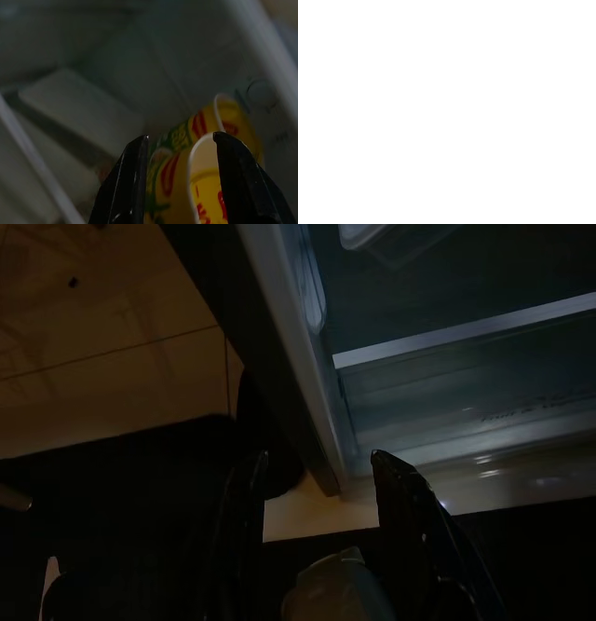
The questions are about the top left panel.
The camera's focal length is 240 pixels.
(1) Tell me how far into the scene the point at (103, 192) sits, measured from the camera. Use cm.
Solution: 7.6 centimetres
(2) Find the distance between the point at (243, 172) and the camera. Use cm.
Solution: 7.7 centimetres
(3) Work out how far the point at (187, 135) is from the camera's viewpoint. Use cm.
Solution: 19.2 centimetres
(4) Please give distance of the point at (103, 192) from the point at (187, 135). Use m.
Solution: 0.124 metres
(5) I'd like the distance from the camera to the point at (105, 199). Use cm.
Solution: 7.4 centimetres
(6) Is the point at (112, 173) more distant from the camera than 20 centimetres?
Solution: no
